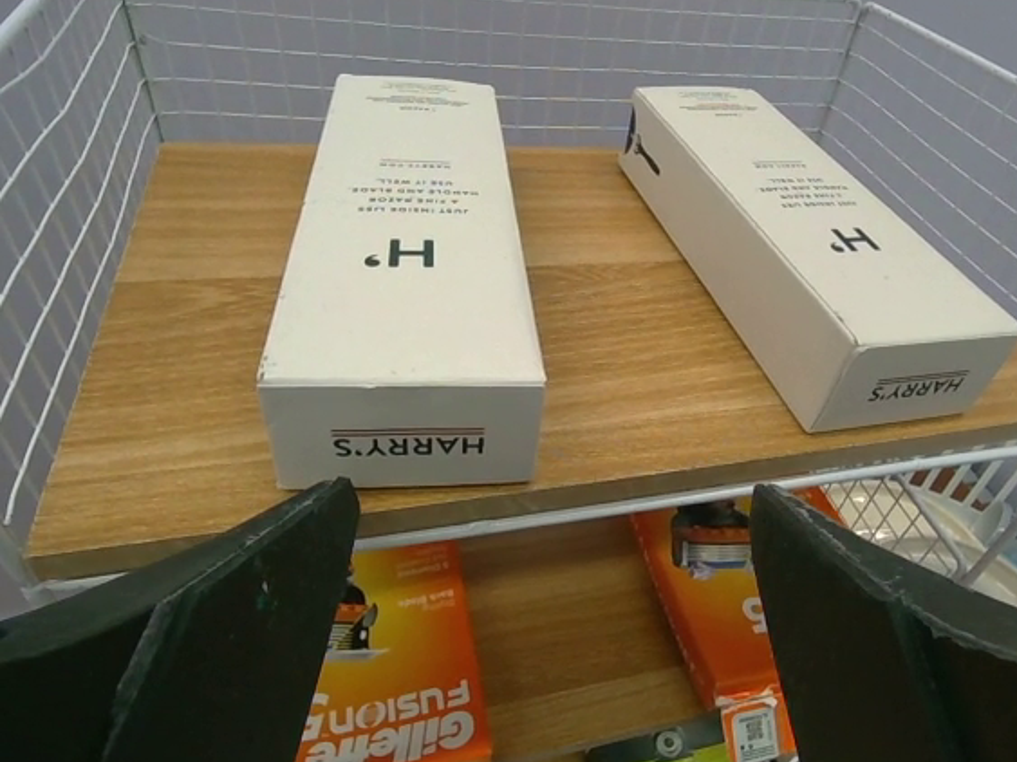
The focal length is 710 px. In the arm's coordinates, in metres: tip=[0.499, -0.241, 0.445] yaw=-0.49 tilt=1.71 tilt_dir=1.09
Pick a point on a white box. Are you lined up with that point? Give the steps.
White box: at (860, 322)
Where the gripper would land, going straight down: (545, 535)
Gap right in the image: about 0.074 m
Gap up in the image: about 0.048 m
Image right, in the arm's axes = (cos(yaw), sin(yaw)) = (cos(-0.49), sin(-0.49)) = (0.882, -0.471)
Image up, in the arm's axes = (-sin(yaw), cos(yaw)) = (0.471, 0.882)
Move = gap right * image right + gap up * image up = 0.074 * (0.882, -0.471) + 0.048 * (0.471, 0.882) = (0.088, 0.007) m
Target = tip + move = (0.499, -0.241) + (0.088, 0.007) = (0.587, -0.234) m
Distance to move = sqrt(0.088^2 + 0.007^2) = 0.088 m
Lined up (within 0.02 m)? 0.088 >= 0.02, so no
